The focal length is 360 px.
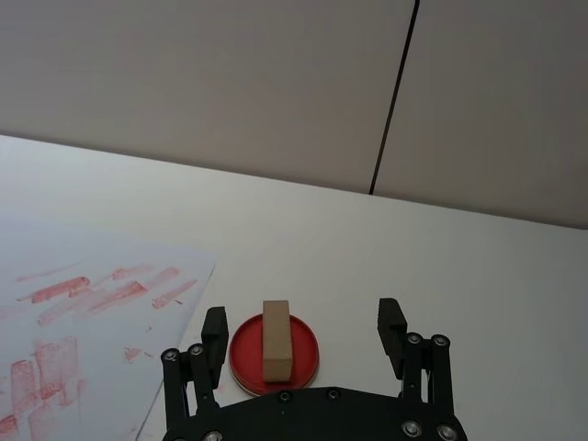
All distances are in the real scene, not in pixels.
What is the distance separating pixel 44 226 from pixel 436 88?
40.5 centimetres

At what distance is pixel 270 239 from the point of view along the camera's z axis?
1.193 feet

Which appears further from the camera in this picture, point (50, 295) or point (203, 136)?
point (203, 136)

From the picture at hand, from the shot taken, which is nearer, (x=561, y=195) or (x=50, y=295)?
(x=50, y=295)

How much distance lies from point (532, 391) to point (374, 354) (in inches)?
4.60

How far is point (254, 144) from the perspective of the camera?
0.426 meters

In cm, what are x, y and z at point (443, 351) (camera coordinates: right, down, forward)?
(6.1, 5.3, 14.5)

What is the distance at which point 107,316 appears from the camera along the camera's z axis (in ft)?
0.929

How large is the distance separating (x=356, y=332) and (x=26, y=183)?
1.273ft

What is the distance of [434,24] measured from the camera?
31.2cm

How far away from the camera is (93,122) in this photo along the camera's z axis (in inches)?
17.69

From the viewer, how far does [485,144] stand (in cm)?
37.0

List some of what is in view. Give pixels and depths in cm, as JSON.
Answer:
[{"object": "stamp", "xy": [277, 340], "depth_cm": 23.6}, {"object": "paper", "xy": [83, 311], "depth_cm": 28.4}]

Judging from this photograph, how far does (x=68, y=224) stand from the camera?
35.8cm

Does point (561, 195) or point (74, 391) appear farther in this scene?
point (561, 195)

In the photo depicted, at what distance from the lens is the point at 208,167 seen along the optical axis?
460 mm

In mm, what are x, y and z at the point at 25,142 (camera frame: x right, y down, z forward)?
(-343, -100, 460)

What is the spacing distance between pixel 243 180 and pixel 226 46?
0.479 feet
